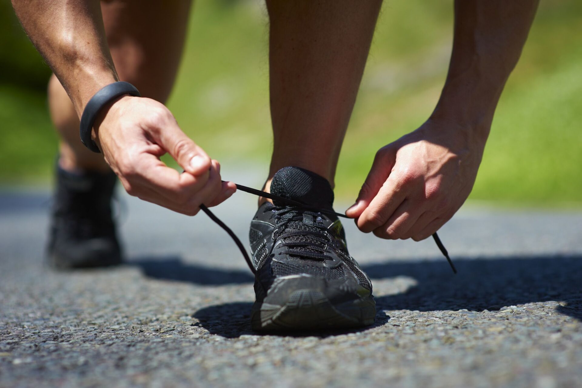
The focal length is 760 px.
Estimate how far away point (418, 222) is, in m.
0.73
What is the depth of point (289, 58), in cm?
79.4
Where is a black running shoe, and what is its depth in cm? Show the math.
Position in the image: (305, 261)
Edges: (283, 168), (322, 328)
Apparent size = √((322 − 283)² + (328 − 168)²) = 165 px
Actual size ≈ 14.9 cm
Depth = focal length × actual size ÷ apparent size = 760 × 14.9 ÷ 165 = 68.6 cm
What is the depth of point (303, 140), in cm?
76.7
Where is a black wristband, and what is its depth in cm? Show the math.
Position in the image: (98, 107)
Edges: (81, 141), (122, 81)
Apparent size = √((122 − 81)² + (141 − 81)²) = 73 px
Actual size ≈ 6.1 cm
Depth = focal length × actual size ÷ apparent size = 760 × 6.1 ÷ 73 = 63.5 cm
